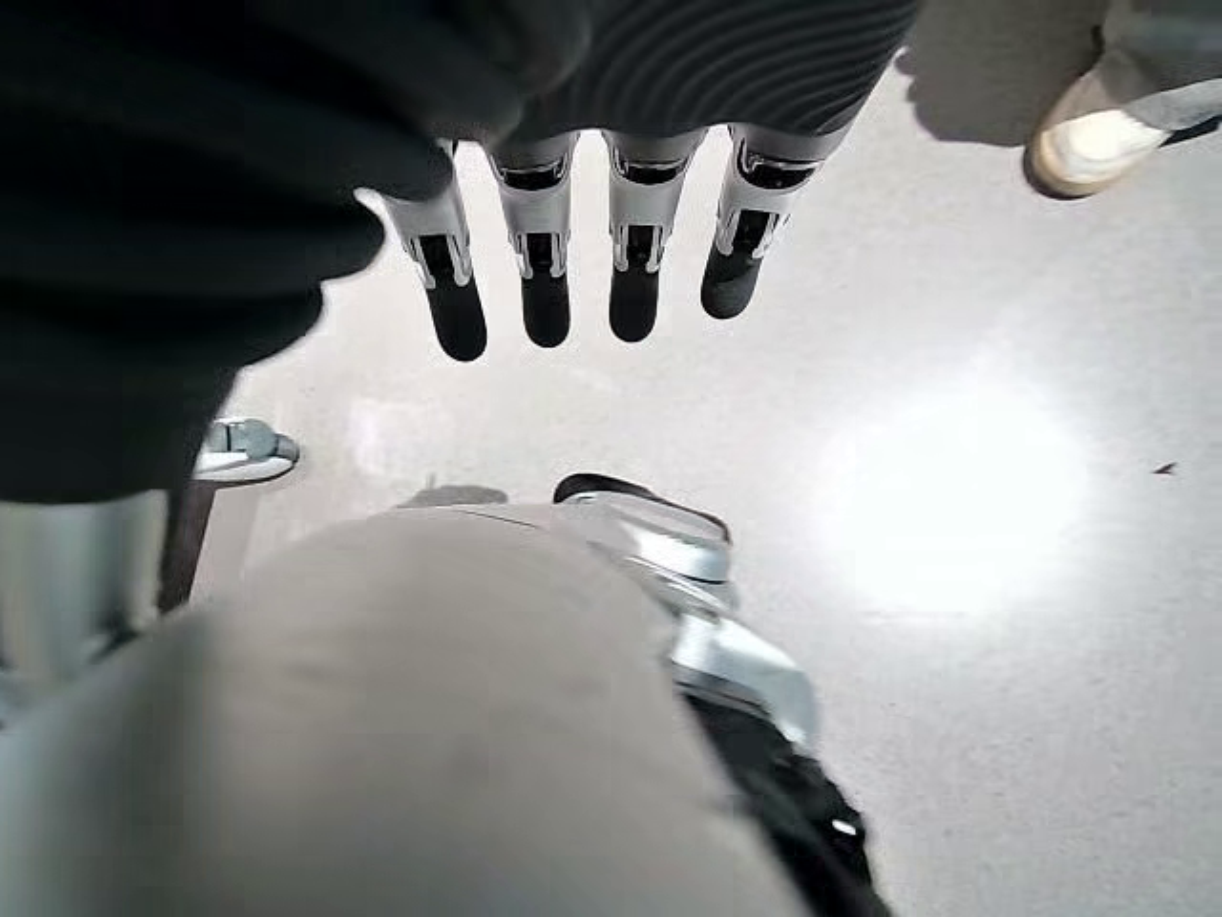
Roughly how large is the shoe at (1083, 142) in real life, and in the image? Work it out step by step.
Actual span ≈ 8.8 cm
Opposite edges: (1049, 114), (1122, 175)
Apparent span = sqrt((1122 - 1049)^2 + (175 - 114)^2) = 95 px
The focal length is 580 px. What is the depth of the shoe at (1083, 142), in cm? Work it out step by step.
Depth = focal length * actual span / apparent span = 580 * 8.8 / 95 = 53.7 cm
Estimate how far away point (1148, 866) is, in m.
0.487
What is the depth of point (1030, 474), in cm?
53.9
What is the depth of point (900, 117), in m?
0.619
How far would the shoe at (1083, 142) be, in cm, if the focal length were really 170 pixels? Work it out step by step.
Depth = focal length * actual span / apparent span = 170 * 8.8 / 95 = 15.7 cm
